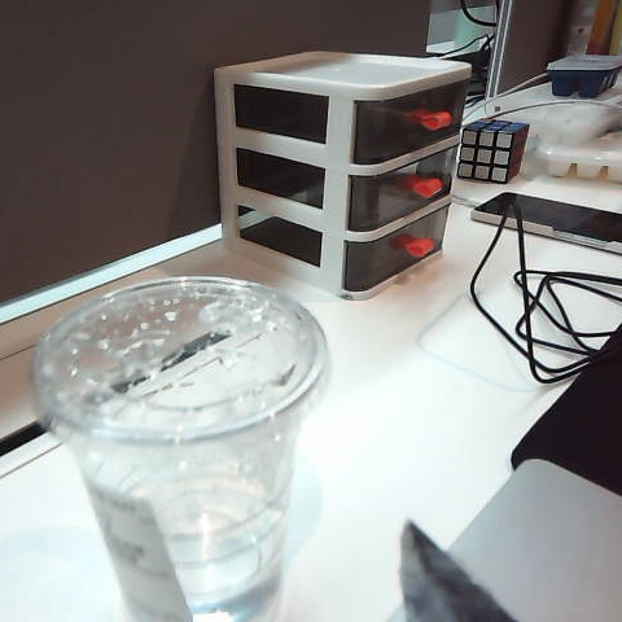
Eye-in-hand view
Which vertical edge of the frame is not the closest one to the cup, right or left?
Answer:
right
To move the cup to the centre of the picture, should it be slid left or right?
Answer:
right
